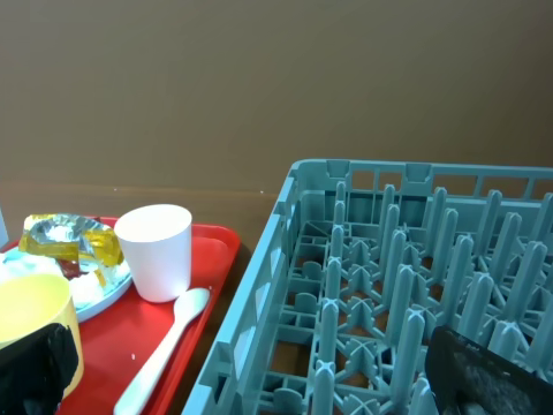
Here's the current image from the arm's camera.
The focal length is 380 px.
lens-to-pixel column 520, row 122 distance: 55.3 centimetres.
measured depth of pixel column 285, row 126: 59.6 centimetres.
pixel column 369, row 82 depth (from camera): 55.3 centimetres.
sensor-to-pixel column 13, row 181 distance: 71.3 centimetres.
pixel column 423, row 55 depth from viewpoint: 53.0 centimetres.
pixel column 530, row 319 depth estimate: 34.0 centimetres.
